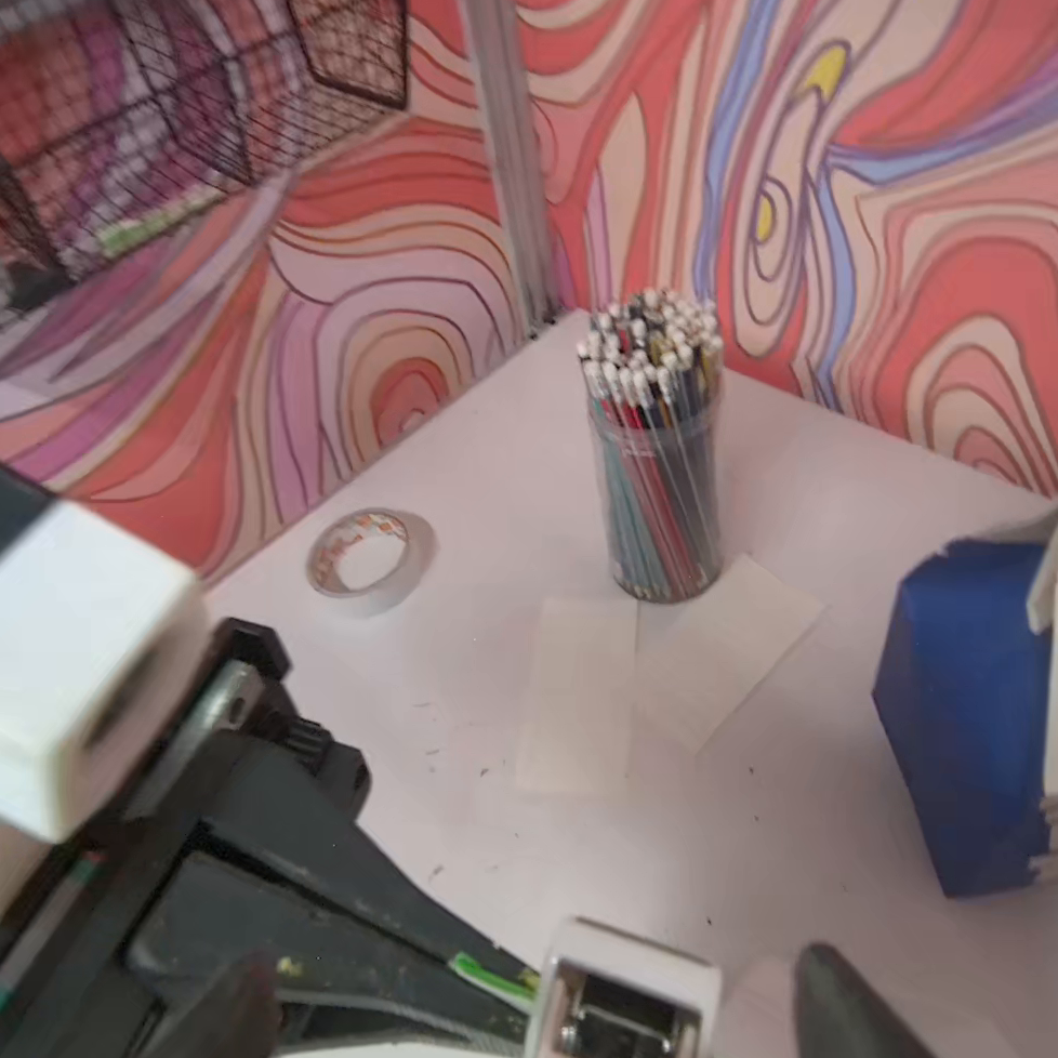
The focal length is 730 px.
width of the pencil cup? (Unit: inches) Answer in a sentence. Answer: A grasp on the pencil cup requires a jaw opening of about 2.9 inches.
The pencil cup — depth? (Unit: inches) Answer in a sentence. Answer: In this image, the depth of the pencil cup is roughly 17.6 inches.
